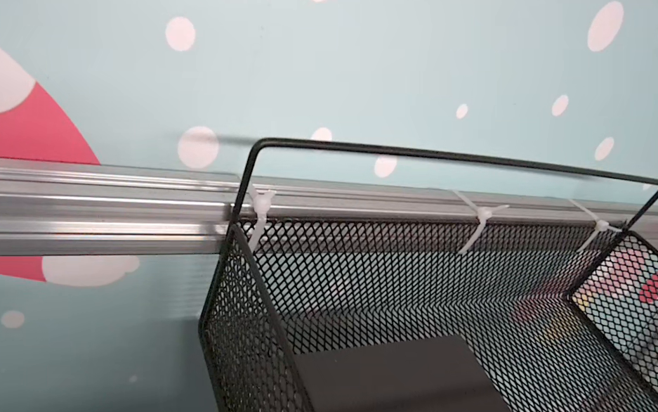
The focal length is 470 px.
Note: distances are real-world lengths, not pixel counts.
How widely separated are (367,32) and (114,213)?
168mm

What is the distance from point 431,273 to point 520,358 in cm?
10.1

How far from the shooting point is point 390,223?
291mm

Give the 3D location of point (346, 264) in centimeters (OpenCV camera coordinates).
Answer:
(1.0, 3.5, 29.4)

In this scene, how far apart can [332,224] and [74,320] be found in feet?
0.540

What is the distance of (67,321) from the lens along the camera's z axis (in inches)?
10.38

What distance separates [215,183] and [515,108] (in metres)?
0.235

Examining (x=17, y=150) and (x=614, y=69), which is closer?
(x=17, y=150)

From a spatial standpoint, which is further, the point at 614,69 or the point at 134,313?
the point at 614,69

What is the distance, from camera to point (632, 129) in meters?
0.450

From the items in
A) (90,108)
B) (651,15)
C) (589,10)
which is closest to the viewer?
(90,108)

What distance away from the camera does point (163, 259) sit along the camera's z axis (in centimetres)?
27.8

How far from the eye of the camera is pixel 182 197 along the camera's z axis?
0.760 ft

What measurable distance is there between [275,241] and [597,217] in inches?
11.38

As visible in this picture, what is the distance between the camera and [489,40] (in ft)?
1.078

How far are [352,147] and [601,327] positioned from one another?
12.11 inches

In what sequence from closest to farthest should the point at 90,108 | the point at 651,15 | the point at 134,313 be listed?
the point at 90,108 < the point at 134,313 < the point at 651,15

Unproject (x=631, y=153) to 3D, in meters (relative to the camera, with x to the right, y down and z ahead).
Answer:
(0.270, -0.041, 0.469)

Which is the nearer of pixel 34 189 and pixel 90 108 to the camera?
pixel 34 189

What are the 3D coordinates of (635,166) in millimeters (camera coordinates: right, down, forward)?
(282, -31, 482)

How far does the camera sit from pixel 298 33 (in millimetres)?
261

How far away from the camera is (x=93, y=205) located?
0.677 ft

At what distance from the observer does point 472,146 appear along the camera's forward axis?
36.6 centimetres
